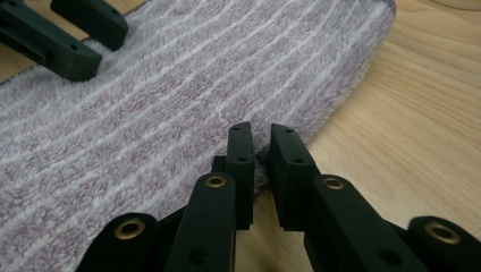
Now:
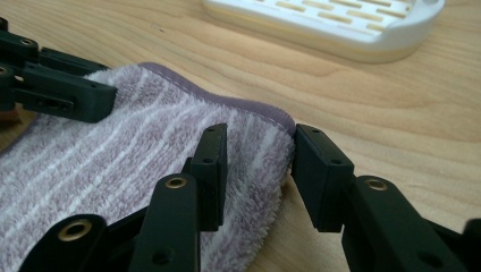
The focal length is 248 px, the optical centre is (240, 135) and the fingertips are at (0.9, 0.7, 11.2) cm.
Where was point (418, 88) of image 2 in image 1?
out of view
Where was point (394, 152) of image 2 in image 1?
[468, 75]
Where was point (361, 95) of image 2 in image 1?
[444, 31]
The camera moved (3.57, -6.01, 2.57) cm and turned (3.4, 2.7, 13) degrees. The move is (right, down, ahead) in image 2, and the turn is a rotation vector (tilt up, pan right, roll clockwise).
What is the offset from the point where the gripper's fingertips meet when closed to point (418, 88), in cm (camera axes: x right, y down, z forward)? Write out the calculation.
Match in image 1: out of view, so can't triangulate
Estimated depth ≈ 13.7 cm
Right of the camera ≈ 10.0 cm
Down from the camera ≈ -2.6 cm
From the fingertips = (right, down, depth) − fingertips = (10.0, -2.6, 13.7) − (0.9, 0.7, 11.2) = (9.1, -3.3, 2.5) cm
If I closed now, would that point be between the fingertips? no
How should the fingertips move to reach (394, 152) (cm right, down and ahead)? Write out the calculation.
Match in image 1: (468, 75)
Lens distortion: small
With the camera's turn undone = (468, 75) rotated by (-3.4, -2.7, -13) degrees = (427, 47)
Disparity in y = 47 − 152 = -105 px
Pixels from centre = 47 − 135 = -88 px
Depth = (focal length × move down − pixels from centre × move ahead) ÷ disparity = (248 × (-6.01) − (-88) × 2.57) ÷ (-105) = (-1490.48 − (-226.16)) ÷ (-105) = -1264.32 ÷ (-105) = 12.0 cm
Right of the camera = (x − centre x) × depth ÷ focal length = (394 − 240) × 12.0 ÷ 248 = 7.5 cm
Down from the camera = (y − centre y) × depth ÷ focal length = (152 − 135) × 12.0 ÷ 248 = 0.8 cm
From the fingertips = (right, down, depth) − fingertips = (7.5, 0.8, 12.0) − (0.9, 0.7, 11.2) = (6.6, 0.1, 0.8) cm
If I closed now, would that point be between the fingertips? no
